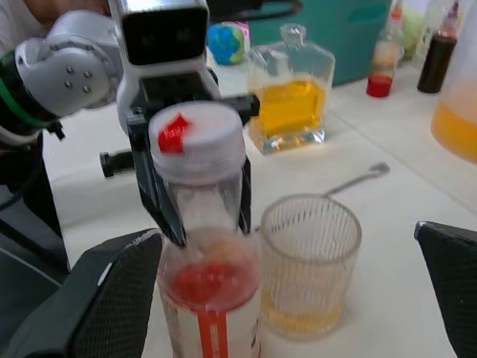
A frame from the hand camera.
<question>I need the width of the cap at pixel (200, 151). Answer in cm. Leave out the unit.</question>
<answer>3.6</answer>
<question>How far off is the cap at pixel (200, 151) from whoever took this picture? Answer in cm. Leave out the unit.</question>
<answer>13.9</answer>
